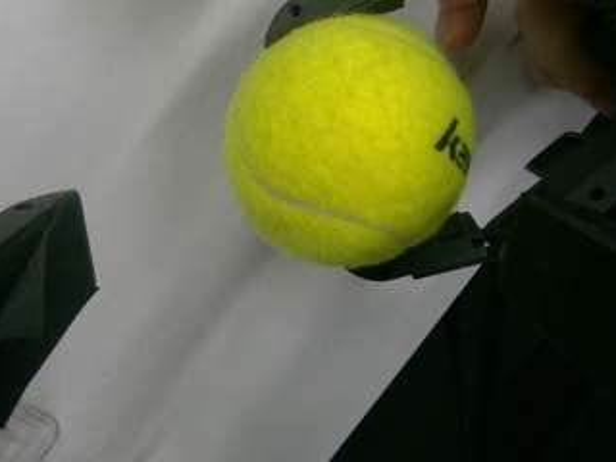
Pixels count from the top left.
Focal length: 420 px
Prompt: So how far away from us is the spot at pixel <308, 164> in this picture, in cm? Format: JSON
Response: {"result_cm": 9.6}

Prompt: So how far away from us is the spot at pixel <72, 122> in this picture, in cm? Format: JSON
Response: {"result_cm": 16.6}

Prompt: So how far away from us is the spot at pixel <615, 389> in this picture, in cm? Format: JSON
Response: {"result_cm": 7.0}

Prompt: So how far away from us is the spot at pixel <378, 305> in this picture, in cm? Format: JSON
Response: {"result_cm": 20.3}

